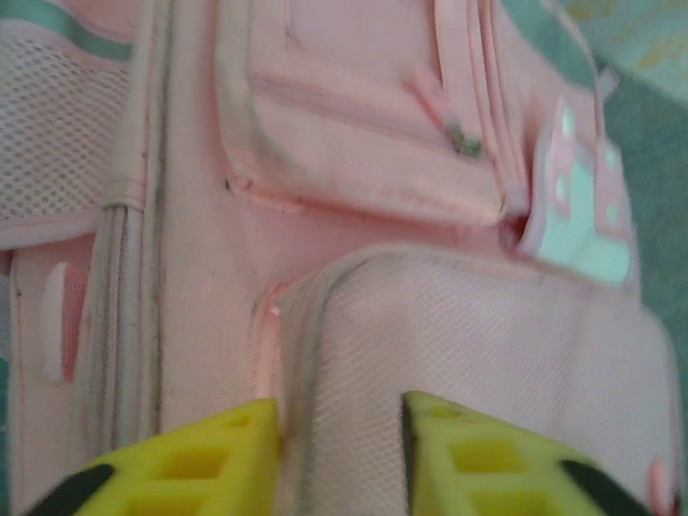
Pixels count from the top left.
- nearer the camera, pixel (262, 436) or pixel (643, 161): pixel (262, 436)
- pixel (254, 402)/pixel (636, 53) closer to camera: pixel (254, 402)
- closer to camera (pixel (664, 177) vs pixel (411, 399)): pixel (411, 399)
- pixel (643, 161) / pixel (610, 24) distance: 15 cm
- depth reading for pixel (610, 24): 44 cm
